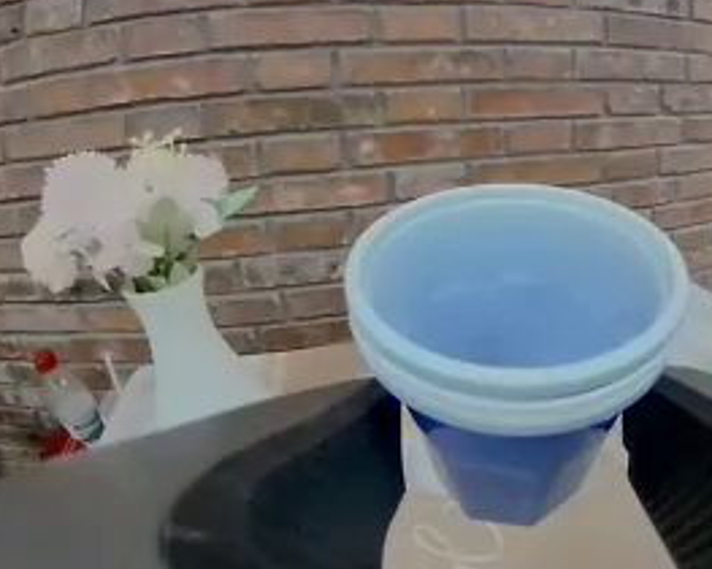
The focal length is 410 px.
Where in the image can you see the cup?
(518, 329)

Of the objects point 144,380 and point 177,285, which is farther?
point 144,380

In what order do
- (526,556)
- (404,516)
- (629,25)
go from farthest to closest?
(629,25)
(404,516)
(526,556)

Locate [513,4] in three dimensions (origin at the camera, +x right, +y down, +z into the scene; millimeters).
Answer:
(207, -407, 473)

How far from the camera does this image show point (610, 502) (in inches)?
11.49

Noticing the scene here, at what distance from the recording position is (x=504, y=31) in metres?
0.493

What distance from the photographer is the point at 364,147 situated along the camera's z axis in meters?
0.588

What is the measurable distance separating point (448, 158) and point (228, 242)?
0.361 metres

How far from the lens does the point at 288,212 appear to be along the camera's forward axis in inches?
25.13

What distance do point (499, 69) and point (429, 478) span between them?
535 mm

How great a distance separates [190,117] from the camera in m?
0.575

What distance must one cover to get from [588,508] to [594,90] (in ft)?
1.926

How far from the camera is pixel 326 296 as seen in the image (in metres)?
0.705

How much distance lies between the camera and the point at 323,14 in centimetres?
50.1

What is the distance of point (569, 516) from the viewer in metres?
0.299

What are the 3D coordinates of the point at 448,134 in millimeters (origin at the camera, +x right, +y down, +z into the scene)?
(129, -222, 573)

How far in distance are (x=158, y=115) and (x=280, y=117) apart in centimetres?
18.1

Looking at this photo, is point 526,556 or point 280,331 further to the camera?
point 280,331
